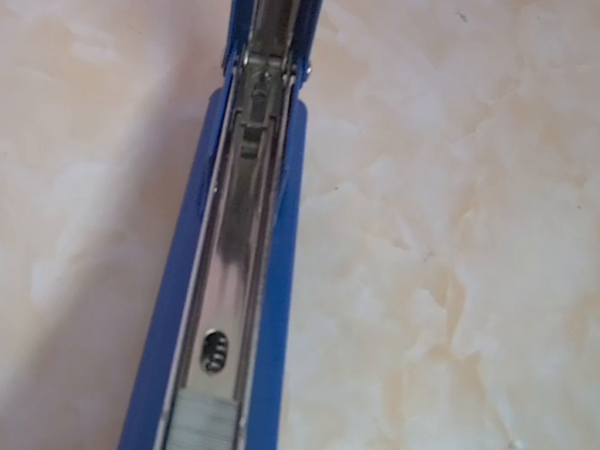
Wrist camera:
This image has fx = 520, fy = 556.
From the viewpoint of this photo, the spot at pixel [148, 38] is 0.176 m away.
The camera is separated from the spot at pixel [110, 106] by 0.161 m.
Along the camera's viewing axis, the spot at pixel [415, 204] is 0.197 m out.
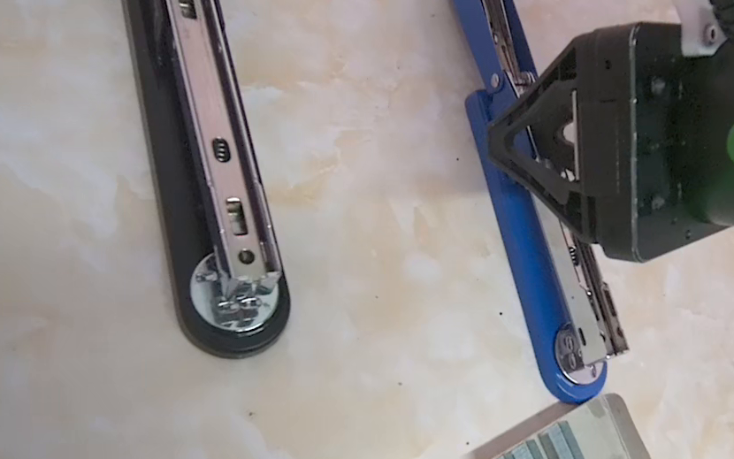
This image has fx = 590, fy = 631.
From the viewpoint of this photo, the spot at pixel [723, 65] is 0.162 m away.
The camera is separated from the spot at pixel [517, 32] by 0.300 m.
Along the camera's viewing axis, the spot at pixel [125, 271] is 0.231 m out.
